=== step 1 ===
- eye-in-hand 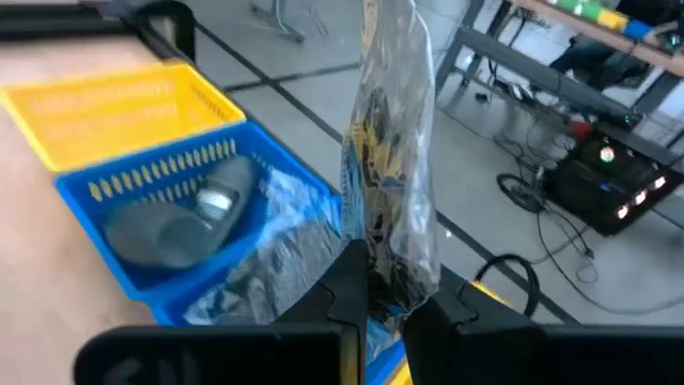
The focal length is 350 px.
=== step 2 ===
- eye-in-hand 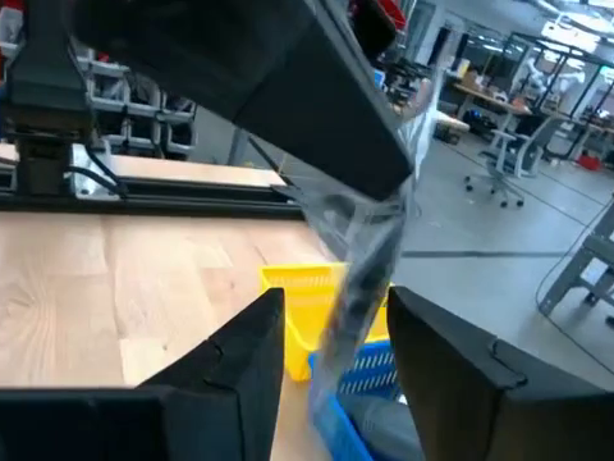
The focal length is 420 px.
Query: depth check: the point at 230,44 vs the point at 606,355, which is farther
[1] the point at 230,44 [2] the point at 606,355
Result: [2]
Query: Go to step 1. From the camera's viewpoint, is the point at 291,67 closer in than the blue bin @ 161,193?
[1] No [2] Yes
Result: [1]
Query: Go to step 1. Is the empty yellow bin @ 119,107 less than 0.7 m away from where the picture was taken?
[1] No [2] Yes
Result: [2]
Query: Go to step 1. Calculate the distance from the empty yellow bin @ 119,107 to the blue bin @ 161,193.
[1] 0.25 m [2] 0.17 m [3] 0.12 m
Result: [3]
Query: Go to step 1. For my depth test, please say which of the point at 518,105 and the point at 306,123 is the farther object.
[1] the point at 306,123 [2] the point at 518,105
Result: [2]
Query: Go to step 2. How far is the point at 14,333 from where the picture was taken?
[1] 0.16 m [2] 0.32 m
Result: [2]
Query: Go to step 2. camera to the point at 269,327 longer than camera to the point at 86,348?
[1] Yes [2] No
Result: [2]
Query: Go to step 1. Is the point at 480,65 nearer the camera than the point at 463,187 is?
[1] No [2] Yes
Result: [1]
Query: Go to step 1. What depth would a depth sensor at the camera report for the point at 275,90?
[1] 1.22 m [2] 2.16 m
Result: [2]
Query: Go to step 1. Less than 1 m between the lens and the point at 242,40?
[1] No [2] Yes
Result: [1]
